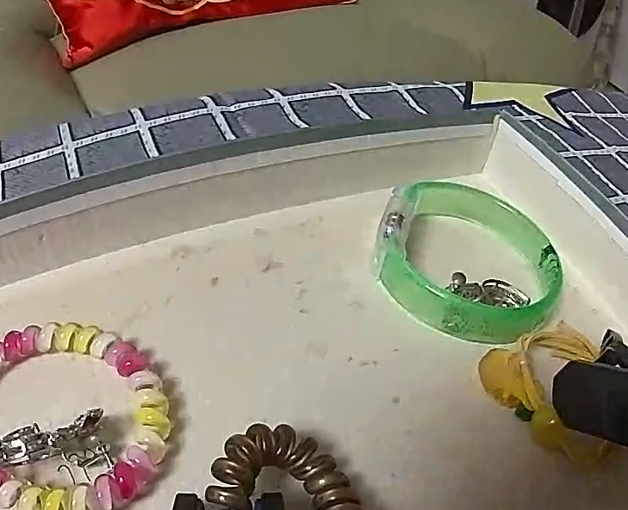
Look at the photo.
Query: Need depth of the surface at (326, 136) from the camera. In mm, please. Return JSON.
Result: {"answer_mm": 205}
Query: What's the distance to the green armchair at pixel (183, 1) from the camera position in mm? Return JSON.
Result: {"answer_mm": 635}
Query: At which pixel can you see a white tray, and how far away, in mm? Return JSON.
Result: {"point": [270, 268], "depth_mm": 186}
